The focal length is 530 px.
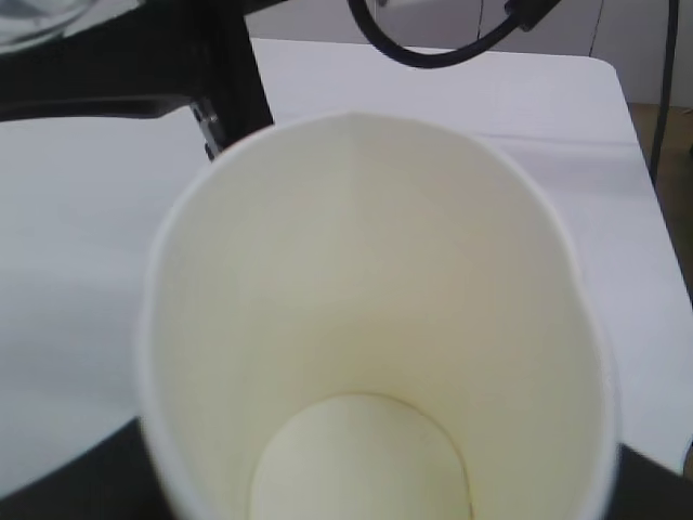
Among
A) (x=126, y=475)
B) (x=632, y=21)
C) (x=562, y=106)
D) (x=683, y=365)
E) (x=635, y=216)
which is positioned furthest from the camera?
(x=632, y=21)

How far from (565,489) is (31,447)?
0.727 feet

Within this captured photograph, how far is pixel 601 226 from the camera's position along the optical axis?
1.028ft

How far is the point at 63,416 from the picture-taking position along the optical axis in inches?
8.99

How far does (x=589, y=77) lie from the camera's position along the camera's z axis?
0.472 meters

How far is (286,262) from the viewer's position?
0.104 metres

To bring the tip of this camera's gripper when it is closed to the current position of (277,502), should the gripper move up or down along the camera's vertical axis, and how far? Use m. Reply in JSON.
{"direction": "down", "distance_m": 0.028}

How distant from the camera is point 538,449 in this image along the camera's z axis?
0.255ft

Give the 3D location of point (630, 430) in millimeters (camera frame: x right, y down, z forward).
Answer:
(113, 75, 214)

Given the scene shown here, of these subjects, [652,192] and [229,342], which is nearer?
[229,342]

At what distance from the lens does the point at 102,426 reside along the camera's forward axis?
22.4cm

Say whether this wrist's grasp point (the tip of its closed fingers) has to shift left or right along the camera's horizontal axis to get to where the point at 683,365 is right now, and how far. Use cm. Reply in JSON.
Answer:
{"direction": "right", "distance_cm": 14.6}

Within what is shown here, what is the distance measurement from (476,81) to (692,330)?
0.293m

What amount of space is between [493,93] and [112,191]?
0.312m

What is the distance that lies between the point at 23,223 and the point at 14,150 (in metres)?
0.107

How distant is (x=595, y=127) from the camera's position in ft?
1.325

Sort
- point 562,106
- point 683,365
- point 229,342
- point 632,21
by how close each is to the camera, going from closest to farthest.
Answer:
point 229,342 < point 683,365 < point 562,106 < point 632,21

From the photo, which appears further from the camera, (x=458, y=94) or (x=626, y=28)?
(x=626, y=28)

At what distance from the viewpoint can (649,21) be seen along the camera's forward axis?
1574 mm

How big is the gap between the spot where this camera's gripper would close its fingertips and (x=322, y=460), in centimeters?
2.7

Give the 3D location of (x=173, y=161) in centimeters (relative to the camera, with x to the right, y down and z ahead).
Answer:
(-12.5, -5.8, 38.8)

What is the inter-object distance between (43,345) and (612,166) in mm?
355

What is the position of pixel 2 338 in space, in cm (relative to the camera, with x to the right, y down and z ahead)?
(-16.9, 4.7, 26.4)

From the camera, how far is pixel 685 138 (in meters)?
1.797

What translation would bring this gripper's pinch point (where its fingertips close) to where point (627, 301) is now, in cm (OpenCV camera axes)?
(13.7, -0.6, 14.7)

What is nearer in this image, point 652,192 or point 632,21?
point 652,192

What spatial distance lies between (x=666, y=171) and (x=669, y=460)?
1.709m
